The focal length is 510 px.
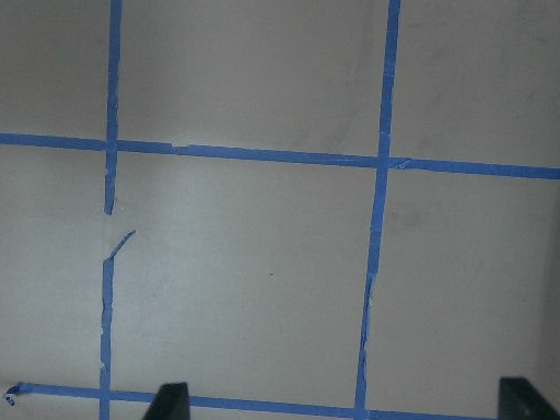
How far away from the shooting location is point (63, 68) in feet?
1.51

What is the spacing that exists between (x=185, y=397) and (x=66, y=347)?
0.40 metres

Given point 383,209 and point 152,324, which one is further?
point 152,324

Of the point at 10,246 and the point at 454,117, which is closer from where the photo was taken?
the point at 454,117

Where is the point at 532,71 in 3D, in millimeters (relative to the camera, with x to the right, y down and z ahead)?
(220, -121, 429)

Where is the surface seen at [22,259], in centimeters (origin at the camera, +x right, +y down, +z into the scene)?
(-24.1, 4.7, 48.7)

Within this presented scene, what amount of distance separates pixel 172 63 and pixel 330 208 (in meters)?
0.19

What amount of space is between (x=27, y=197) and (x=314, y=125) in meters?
0.27

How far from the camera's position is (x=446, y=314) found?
1.522 ft

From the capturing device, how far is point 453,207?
1.477ft

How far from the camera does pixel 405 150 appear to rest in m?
0.45

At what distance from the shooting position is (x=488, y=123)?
43.8cm

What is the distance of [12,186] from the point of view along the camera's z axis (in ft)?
1.57

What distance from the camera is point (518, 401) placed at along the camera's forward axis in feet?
0.42

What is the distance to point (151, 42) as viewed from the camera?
0.45m

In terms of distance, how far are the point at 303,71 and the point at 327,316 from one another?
0.738 ft

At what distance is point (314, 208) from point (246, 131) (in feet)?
0.30

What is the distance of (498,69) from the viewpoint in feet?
1.41

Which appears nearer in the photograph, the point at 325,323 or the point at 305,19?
the point at 305,19

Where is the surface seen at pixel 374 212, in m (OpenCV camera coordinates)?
(0.086, 0.002, 0.456)

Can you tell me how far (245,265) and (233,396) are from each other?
0.426ft
